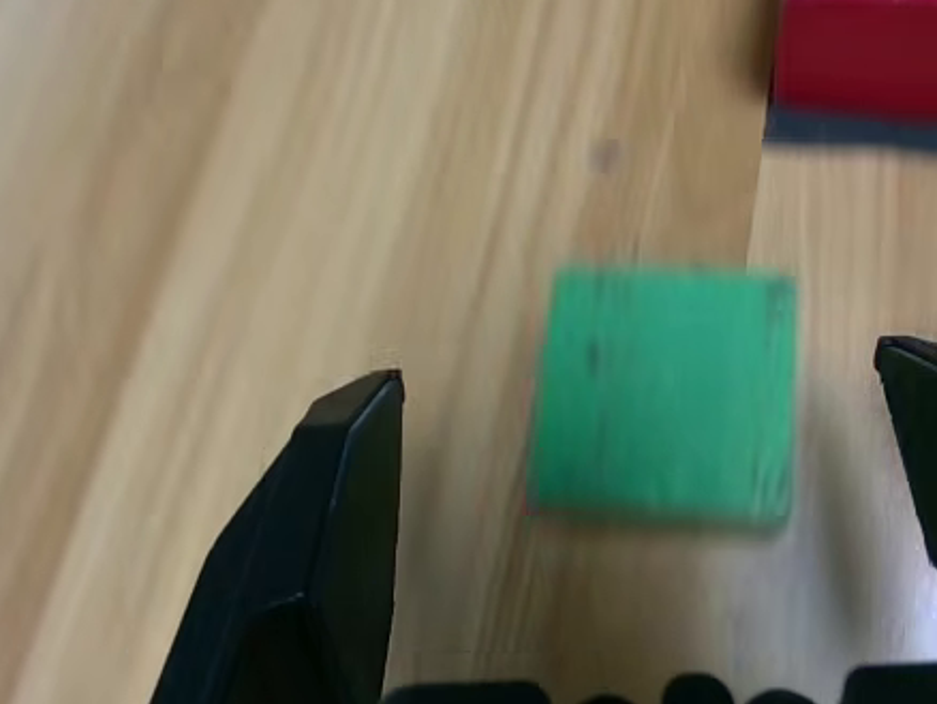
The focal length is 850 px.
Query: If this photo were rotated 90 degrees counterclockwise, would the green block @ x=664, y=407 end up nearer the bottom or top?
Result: top
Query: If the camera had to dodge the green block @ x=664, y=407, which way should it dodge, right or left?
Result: left
